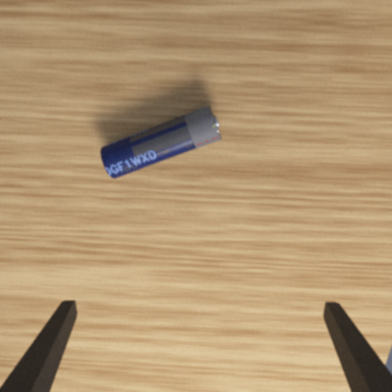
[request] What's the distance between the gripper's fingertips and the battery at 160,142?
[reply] 115 mm
